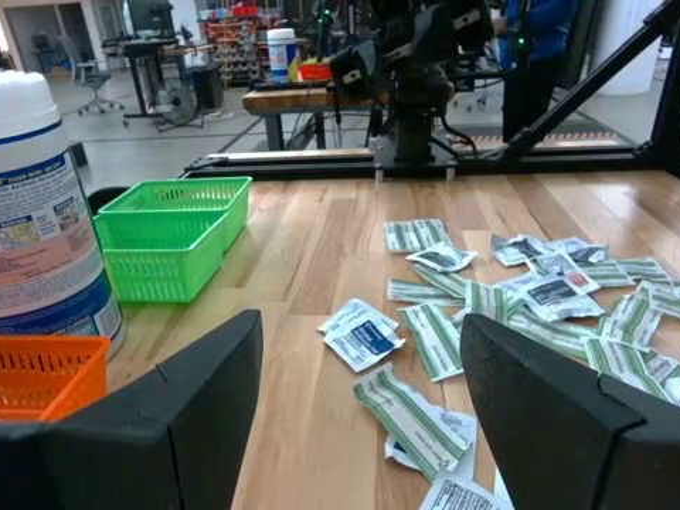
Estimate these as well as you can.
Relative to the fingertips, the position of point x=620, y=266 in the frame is higher.
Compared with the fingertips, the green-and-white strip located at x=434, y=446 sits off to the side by 52 millimetres to the right.
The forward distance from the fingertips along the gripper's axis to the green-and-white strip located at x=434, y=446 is 123 millimetres.
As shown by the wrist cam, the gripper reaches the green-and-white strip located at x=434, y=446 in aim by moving down.
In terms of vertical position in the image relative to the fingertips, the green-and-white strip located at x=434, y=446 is further down.
